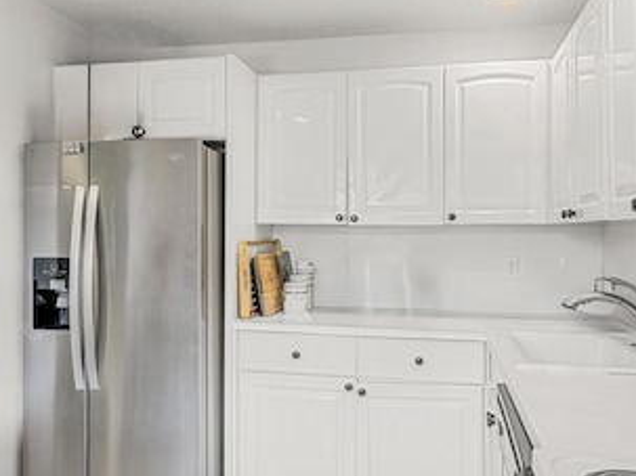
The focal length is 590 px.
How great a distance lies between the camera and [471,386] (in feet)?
8.55

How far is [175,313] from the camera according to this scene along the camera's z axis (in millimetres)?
2642

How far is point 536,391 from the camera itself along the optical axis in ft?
5.33

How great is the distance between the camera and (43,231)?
9.03 feet

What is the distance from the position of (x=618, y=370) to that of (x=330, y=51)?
230 centimetres

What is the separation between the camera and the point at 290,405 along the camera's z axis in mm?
2801

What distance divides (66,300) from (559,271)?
7.99ft

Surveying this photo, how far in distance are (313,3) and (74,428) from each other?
2.27 m

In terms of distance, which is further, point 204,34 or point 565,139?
point 204,34

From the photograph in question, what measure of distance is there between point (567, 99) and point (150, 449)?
2374 mm

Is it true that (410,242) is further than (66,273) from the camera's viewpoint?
Yes

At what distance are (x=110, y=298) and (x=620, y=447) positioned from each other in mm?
2133

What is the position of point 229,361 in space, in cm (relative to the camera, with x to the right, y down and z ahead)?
(-42, 59, 285)

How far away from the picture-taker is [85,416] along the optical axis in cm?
272

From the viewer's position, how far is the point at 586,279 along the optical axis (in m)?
3.03

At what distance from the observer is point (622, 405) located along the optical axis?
149 centimetres

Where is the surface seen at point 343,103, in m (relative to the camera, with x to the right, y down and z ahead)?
(0.13, -0.69, 3.02)

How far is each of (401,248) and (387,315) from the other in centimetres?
38

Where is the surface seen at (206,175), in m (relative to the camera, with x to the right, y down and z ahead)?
(-0.49, -0.28, 2.68)

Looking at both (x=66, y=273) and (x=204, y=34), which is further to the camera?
(x=204, y=34)

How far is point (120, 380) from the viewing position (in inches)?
106
